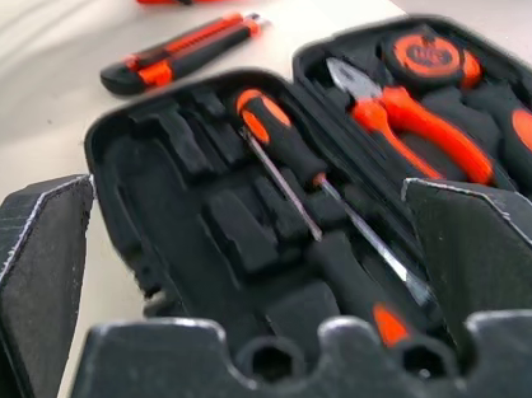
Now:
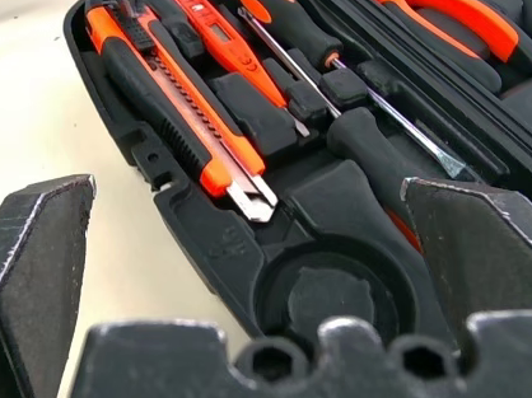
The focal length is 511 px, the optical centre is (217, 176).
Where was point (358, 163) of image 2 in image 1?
[330, 286]
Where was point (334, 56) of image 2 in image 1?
[321, 177]
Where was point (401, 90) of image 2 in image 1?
[378, 215]
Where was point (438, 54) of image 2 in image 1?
hidden
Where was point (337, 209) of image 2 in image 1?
[307, 328]
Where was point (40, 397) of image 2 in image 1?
on the gripper
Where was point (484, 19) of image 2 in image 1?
[461, 149]
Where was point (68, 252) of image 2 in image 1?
on the gripper
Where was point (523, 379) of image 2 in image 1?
on the gripper
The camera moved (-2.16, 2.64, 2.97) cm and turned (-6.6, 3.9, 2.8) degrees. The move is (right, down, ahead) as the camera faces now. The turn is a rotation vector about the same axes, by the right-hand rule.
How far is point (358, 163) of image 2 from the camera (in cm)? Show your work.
In image 1: (330, 286)
Lens distortion: small
Corrected for the turn = (330, 286) rotated by (6.6, -3.9, -2.8) degrees = (296, 220)
Shift in x = 296 − 358 = -62 px
Pixels from centre = 296 − 217 = 79 px
Depth = (focal length × move right − pixels from centre × move ahead) ÷ shift = (511 × (-2.16) − 79 × 2.97) ÷ (-62) = (-1103.76 − 234.63) ÷ (-62) = -1338.39 ÷ (-62) = 21.6 cm
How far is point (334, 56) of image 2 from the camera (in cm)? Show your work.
In image 1: (321, 177)
Lens distortion: small
Corrected for the turn = (321, 177) rotated by (6.6, -3.9, -2.8) degrees = (284, 114)
Shift in y = 114 − 56 = 58 px
Pixels from centre = 114 − 176 = -62 px
Depth = (focal length × move down − pixels from centre × move ahead) ÷ shift = (511 × 2.64 − (-62) × 2.97) ÷ 58 = (1349.04 − (-184.14)) ÷ 58 = 1533.18 ÷ 58 = 26.4 cm
